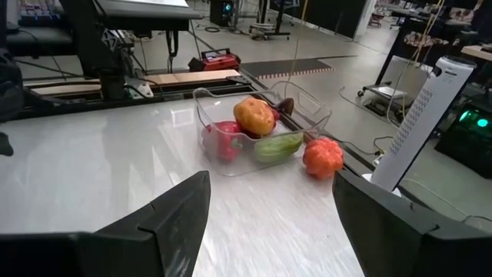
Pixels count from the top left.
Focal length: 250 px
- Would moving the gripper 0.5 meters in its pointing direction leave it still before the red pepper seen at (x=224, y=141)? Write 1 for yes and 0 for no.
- 0
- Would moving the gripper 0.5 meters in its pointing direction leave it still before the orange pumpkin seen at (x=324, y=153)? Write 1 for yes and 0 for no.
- 0
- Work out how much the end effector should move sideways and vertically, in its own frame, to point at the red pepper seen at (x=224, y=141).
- 2.0 inches left, 3.8 inches down
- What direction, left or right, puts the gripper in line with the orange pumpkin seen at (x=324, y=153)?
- Right
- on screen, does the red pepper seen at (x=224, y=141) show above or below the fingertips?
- Above
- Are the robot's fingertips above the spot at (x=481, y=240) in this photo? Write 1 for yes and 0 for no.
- 1
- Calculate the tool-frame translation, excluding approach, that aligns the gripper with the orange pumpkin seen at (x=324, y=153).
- 5.2 inches right, 5.3 inches down
